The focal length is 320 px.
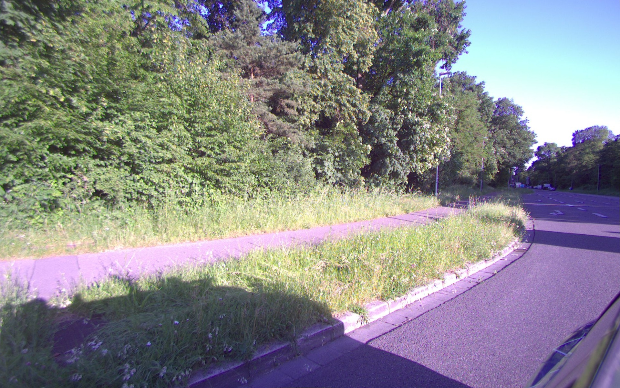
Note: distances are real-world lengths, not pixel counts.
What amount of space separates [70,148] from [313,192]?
7484 mm

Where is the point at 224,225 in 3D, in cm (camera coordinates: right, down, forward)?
(-208, 86, 821)

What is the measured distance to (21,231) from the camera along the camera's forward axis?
637 cm

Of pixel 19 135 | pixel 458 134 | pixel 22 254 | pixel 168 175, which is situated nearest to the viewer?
pixel 22 254

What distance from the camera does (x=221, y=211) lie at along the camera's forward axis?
27.8 feet

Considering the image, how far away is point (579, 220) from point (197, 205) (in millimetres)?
15803

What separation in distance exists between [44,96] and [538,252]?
11261 millimetres

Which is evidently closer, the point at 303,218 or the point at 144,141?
the point at 144,141

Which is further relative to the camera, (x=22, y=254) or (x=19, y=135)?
(x=19, y=135)

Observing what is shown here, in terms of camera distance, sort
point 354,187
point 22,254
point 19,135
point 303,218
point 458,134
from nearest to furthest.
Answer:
point 22,254, point 19,135, point 303,218, point 354,187, point 458,134

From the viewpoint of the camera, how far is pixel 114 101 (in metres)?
7.66

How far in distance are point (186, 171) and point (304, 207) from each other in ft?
12.6

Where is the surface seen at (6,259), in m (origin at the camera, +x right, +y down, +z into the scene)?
(-4.82, 1.06, 5.17)

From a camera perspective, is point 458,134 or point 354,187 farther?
point 458,134

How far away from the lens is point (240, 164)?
8674 mm

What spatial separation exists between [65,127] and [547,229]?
47.9 feet

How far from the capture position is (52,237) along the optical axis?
6337 millimetres

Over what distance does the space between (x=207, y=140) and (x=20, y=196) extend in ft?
13.8

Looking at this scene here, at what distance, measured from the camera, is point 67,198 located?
21.7ft

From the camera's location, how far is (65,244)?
225 inches

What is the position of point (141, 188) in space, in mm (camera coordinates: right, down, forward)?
(-3839, -46, 7504)

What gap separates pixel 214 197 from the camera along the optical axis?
8729 millimetres

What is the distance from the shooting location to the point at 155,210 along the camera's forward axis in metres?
7.84
